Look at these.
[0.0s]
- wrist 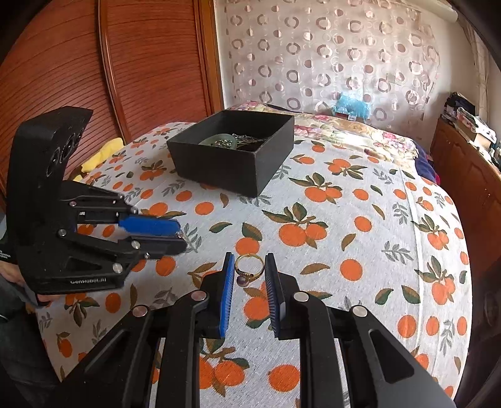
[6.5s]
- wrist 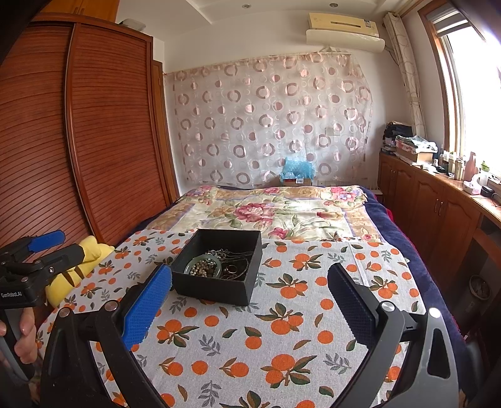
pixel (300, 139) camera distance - 1935 mm
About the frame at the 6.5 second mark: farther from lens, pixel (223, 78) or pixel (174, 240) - pixel (223, 78)
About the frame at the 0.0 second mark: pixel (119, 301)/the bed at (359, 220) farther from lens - the bed at (359, 220)
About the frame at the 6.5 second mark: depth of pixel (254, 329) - 227 mm
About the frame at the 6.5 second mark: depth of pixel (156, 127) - 1202 mm
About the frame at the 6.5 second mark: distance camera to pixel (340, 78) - 1501 mm
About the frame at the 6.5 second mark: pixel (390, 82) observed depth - 1345 mm
